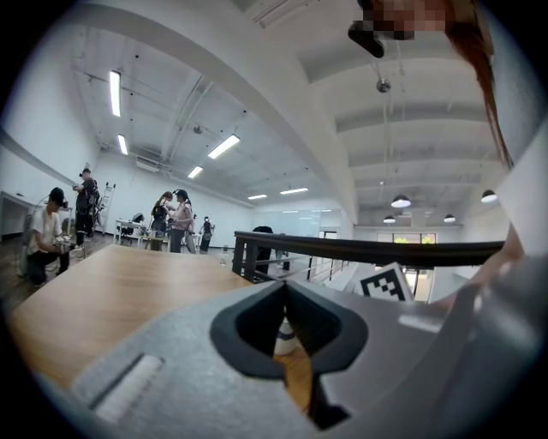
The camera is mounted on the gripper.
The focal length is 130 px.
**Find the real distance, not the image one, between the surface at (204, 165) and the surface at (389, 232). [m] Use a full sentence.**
The straight-line distance between the surface at (204, 165) and the surface at (389, 232) is 7.84 metres.

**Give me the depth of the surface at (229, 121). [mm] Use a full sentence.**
The distance from the camera to the surface at (229, 121) is 2467 millimetres.

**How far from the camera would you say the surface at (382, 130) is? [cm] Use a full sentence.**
The surface at (382, 130) lies at roughly 206 centimetres from the camera.

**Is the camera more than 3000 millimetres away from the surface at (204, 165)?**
Yes.

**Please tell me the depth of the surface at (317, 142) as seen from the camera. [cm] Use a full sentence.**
From the lens, the surface at (317, 142) is about 160 centimetres away.

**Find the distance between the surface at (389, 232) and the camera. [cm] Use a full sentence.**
From the lens, the surface at (389, 232) is about 433 centimetres away.

